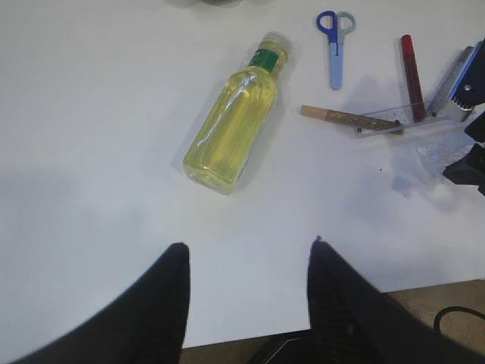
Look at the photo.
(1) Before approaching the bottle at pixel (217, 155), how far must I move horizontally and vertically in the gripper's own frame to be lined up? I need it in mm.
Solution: 30 mm left, 52 mm down
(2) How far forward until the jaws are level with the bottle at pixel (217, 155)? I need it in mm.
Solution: 266 mm
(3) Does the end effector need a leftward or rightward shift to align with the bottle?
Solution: Left
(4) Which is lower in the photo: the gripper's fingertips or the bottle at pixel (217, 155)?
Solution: The gripper's fingertips
